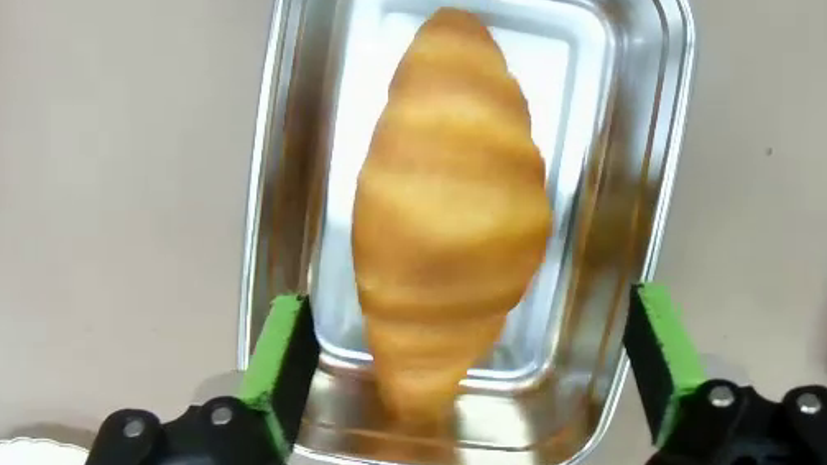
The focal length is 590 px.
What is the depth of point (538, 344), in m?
0.23
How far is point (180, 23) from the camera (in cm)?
21.8
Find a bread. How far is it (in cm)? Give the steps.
Location: (449, 206)
Opposite edges: (352, 218), (551, 218)
Size in the image = 551 − 352 = 199 px
Actual size ≈ 6.3 cm
Distance = focal length × actual size / size in the image = 590 × 6.3 / 199 = 18.7 cm
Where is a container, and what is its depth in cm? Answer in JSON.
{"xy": [290, 51], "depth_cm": 17.2}
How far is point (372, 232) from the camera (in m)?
0.18
